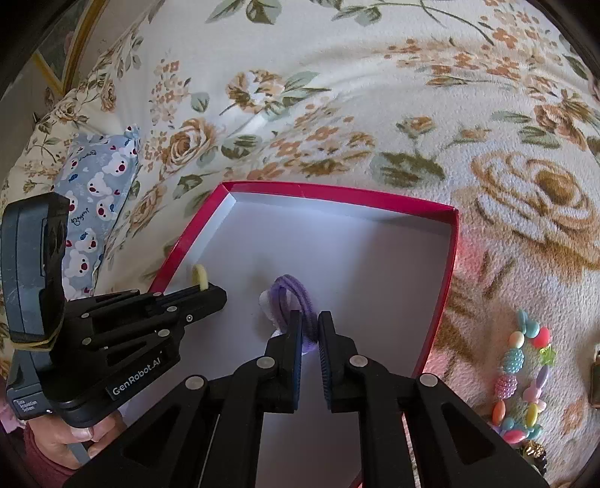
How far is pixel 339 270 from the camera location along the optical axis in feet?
0.484

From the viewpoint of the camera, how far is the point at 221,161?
318 millimetres

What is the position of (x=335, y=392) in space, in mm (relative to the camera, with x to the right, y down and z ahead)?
(10, 44, 66)

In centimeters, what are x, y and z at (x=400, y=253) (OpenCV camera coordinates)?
(5.9, -0.2, 13.4)

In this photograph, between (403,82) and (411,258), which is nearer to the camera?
(411,258)

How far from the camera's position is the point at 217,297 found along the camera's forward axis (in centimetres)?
16.5

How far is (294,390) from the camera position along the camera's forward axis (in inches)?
2.66

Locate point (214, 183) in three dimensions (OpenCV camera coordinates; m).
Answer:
(-0.126, -0.103, 0.294)

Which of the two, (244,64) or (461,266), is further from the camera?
(244,64)

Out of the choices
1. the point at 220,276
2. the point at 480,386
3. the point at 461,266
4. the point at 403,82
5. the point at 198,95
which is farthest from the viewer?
the point at 198,95

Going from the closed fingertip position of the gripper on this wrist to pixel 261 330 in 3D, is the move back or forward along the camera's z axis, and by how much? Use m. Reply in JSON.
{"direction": "forward", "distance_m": 0.020}

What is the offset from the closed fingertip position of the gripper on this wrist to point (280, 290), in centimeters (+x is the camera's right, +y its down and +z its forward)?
(-1.6, -1.6, 0.9)

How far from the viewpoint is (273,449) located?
102 mm

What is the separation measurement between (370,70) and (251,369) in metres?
0.363

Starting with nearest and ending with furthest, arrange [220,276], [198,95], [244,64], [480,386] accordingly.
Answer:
[480,386] → [220,276] → [244,64] → [198,95]

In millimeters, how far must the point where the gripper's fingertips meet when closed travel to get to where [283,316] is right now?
15

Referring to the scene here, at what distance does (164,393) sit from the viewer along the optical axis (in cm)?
15.1

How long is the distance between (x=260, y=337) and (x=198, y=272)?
7.6 centimetres

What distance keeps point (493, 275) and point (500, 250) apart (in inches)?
0.68

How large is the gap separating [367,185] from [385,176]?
0.017 meters

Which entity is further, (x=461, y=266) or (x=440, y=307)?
(x=461, y=266)

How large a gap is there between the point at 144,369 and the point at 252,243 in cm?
13.3

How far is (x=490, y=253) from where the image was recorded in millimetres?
108

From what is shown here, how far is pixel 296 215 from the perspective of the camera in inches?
7.29

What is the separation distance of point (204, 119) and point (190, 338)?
0.377 m

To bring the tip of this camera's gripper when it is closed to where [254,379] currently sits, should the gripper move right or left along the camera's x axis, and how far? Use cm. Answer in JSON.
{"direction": "left", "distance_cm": 1.7}

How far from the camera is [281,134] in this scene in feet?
0.924
